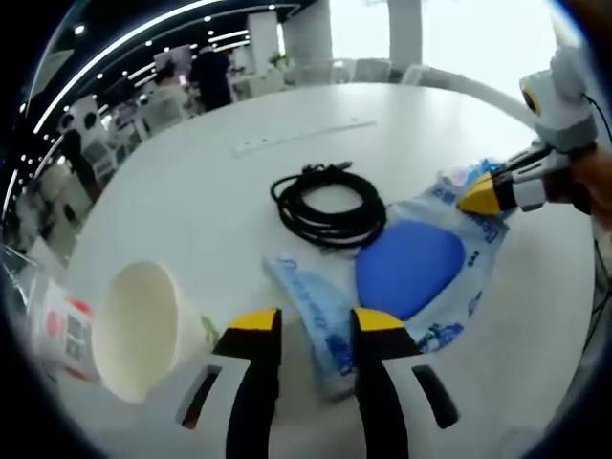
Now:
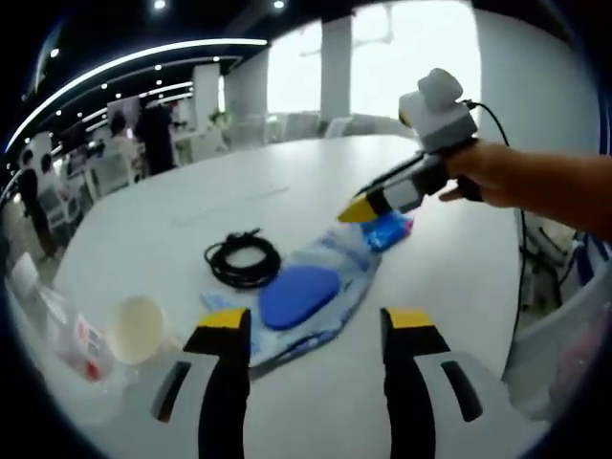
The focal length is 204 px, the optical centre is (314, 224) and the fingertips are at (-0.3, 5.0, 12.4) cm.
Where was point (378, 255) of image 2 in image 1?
[503, 221]
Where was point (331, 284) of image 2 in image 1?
[456, 253]
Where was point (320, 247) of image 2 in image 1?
[434, 198]
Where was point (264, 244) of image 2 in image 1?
[359, 183]
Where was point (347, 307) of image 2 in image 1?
[475, 291]
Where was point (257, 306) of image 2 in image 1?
[355, 277]
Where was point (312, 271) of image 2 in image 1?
[428, 230]
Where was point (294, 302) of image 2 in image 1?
[410, 278]
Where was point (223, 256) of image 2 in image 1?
[298, 193]
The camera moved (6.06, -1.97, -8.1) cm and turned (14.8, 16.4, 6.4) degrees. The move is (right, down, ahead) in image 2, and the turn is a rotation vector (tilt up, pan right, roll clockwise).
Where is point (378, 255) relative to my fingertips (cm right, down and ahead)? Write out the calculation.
Match in image 1: (503, 221)
Lens distortion: too large to triangulate
Estimated depth ≈ 29.1 cm
Right of the camera ≈ 9.5 cm
Down from the camera ≈ 4.7 cm
Offset = (right, down, depth) - fingertips = (9.5, 4.7, 29.1) - (-0.3, 5.0, 12.4) = (9.8, -0.3, 16.7) cm
Between the fingers? no
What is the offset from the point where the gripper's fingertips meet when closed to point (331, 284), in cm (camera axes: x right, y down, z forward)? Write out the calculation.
Match in image 1: (456, 253)
Lens distortion: too large to triangulate
Estimated depth ≈ 24.4 cm
Right of the camera ≈ 2.1 cm
Down from the camera ≈ 7.4 cm
Offset = (right, down, depth) - fingertips = (2.1, 7.4, 24.4) - (-0.3, 5.0, 12.4) = (2.4, 2.4, 12.0) cm
Between the fingers? no
